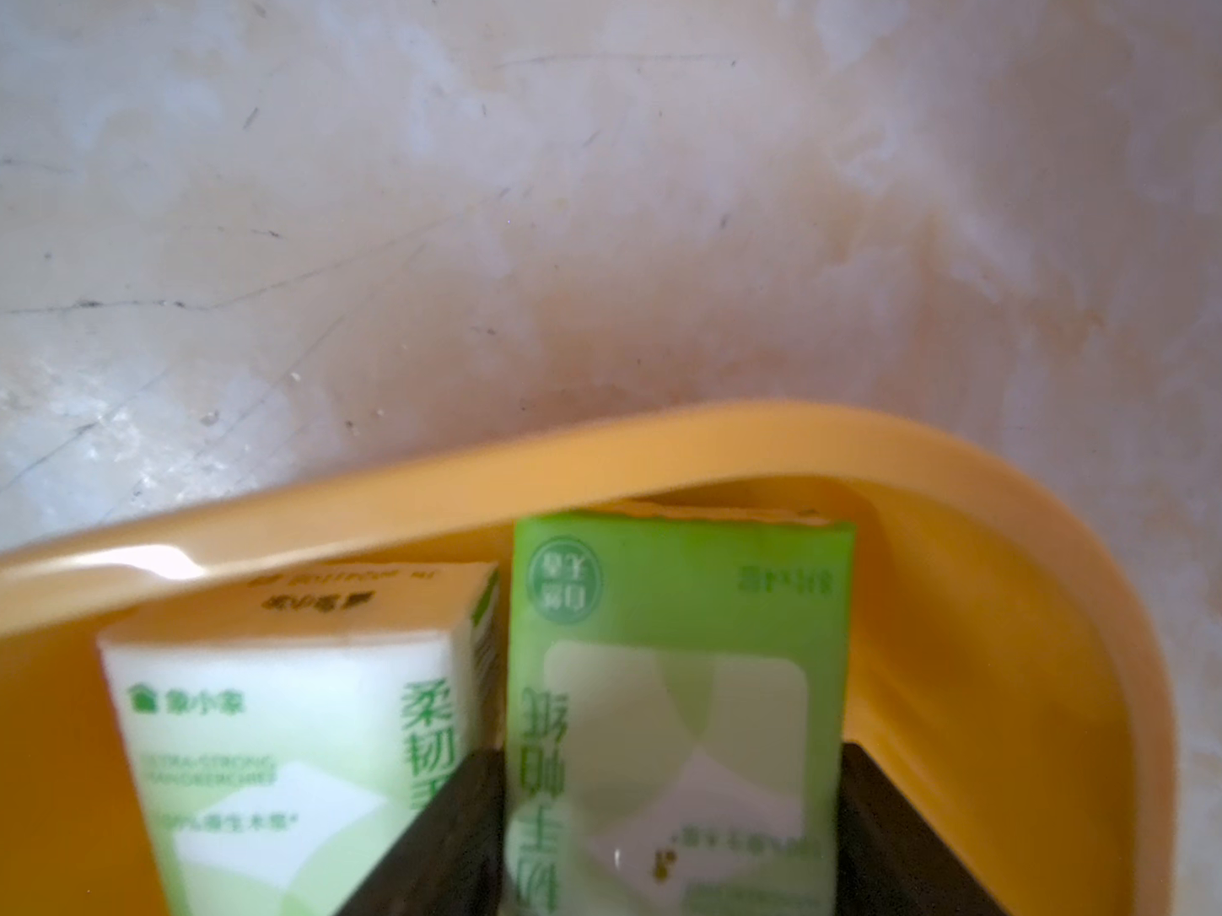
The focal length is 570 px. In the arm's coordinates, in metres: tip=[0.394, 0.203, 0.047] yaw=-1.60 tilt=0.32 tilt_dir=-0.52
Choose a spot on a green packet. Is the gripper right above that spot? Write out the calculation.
Green packet: at (677, 610)
Where the gripper would land: (656, 797)
Offset right in the image: about 0.001 m
Offset up in the image: about 0.038 m
Image right, in the arm's axes = (cos(yaw), sin(yaw)) = (cos(-1.60), sin(-1.60)) = (-0.029, -1.000)
Image up, in the arm's axes = (-sin(yaw), cos(yaw)) = (1.000, -0.029)
Move = offset right * image right + offset up * image up = 0.001 * (-0.029, -1.000) + 0.038 * (1.000, -0.029) = (0.038, -0.002) m
Target = tip + move = (0.394, 0.203) + (0.038, -0.002) = (0.432, 0.201) m
Distance to move = sqrt(0.038^2 + (-0.002)^2) = 0.038 m
Lined up (within 0.02 m)? 0.038 >= 0.02, so no
